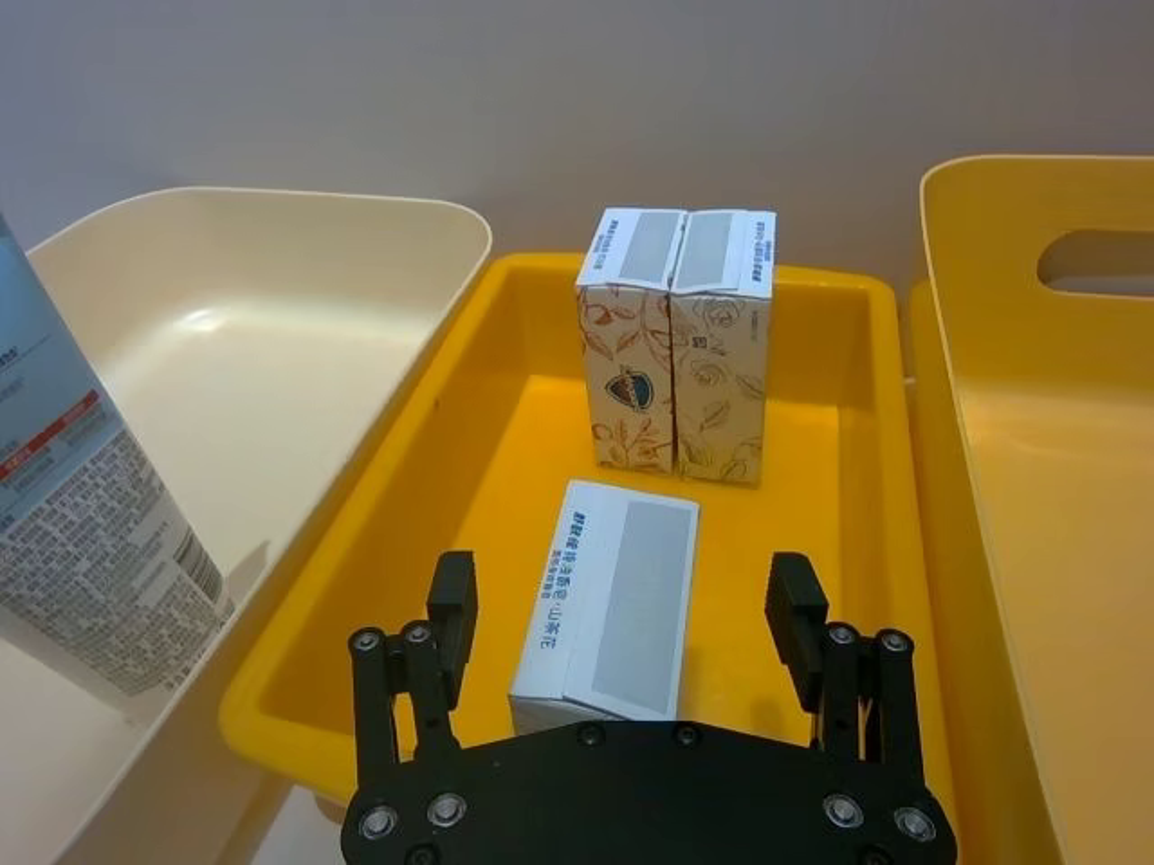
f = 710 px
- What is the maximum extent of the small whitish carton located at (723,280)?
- 11.1 centimeters
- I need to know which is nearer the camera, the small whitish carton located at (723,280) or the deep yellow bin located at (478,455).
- The small whitish carton
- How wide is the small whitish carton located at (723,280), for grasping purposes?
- 3.4 centimeters
